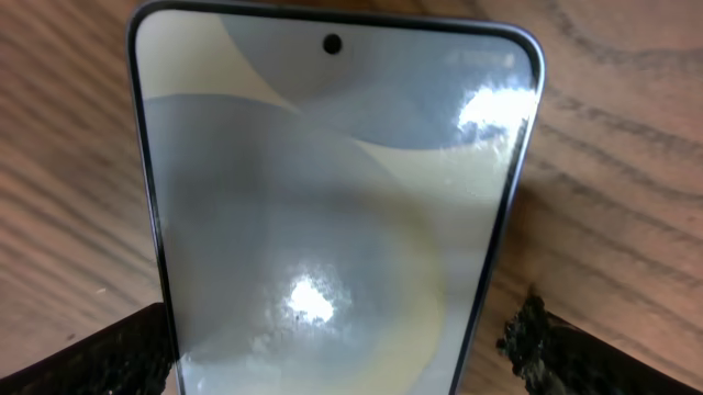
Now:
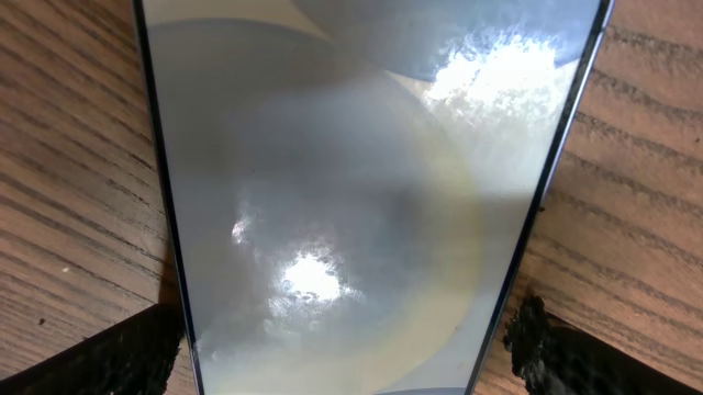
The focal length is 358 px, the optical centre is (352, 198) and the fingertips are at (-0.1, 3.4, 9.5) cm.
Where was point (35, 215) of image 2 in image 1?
[84, 240]
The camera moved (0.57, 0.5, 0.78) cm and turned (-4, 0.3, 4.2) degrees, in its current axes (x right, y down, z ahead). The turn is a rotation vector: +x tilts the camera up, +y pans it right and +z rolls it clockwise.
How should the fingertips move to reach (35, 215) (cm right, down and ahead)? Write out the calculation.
Same point in image 1: (84, 240)
Lens distortion: small
With the camera's turn undone = (84, 240) rotated by (4, -0.3, -4.2) degrees = (86, 234)
Shift in x = 86 − 35 = 51 px
Pixels from centre = 86 − 352 = -266 px
Depth = (focal length × move right − pixels from centre × move ahead) / shift = (358 × 0.57 − (-266) × 0.78) / 51 = (204.06 − (-207.48)) / 51 = 411.54 / 51 = 8.1 cm
Right of the camera = (x − centre x) × depth / focal length = (35 − 352) × 8.1 / 358 = -7.2 cm
Down from the camera = (y − centre y) × depth / focal length = (215 − 198) × 8.1 / 358 = 0.4 cm
Offset = (right, down, depth) − fingertips = (-7.2, 0.4, 8.1) − (-0.1, 3.4, 9.5) = (-7.1, -3.0, -1.4) cm
Between the fingers? no
